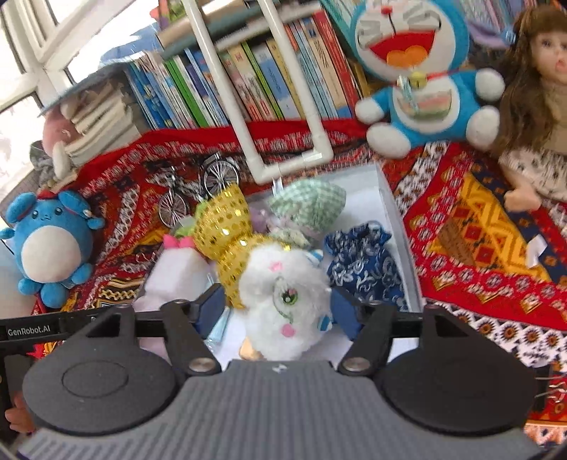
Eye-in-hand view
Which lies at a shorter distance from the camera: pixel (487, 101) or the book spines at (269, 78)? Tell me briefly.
Should be pixel (487, 101).
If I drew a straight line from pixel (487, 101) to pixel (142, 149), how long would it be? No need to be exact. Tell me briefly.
Close to 52 centimeters.
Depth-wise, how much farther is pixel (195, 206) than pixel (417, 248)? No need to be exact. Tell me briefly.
Looks like 22 centimeters.
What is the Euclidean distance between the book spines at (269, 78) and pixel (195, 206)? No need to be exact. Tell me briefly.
They're about 26 centimeters apart.
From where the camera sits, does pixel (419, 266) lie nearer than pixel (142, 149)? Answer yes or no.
yes
